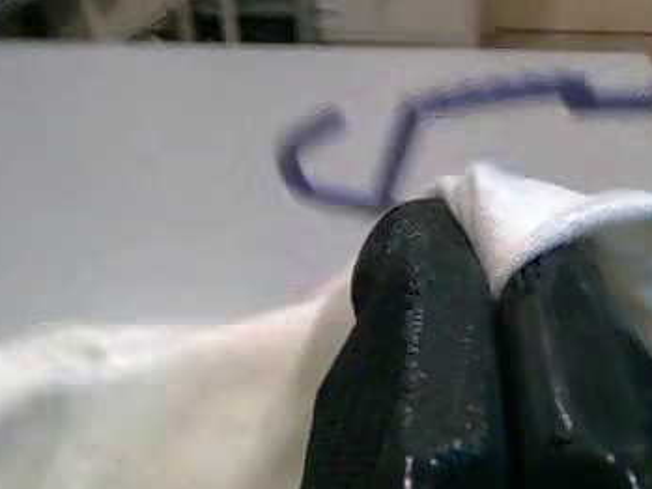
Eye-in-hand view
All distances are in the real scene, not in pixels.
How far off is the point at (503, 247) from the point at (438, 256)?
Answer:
0.7 centimeters.
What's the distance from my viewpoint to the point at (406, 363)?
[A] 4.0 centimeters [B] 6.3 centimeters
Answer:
[B] 6.3 centimeters
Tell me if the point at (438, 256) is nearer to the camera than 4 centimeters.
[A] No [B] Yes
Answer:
[A] No
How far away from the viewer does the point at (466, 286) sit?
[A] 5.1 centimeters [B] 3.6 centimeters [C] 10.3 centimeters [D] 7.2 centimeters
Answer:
[D] 7.2 centimeters
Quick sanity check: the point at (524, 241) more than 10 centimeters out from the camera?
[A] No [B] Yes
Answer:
[A] No
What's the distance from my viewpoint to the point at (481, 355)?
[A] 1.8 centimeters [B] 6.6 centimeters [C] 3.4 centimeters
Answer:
[B] 6.6 centimeters
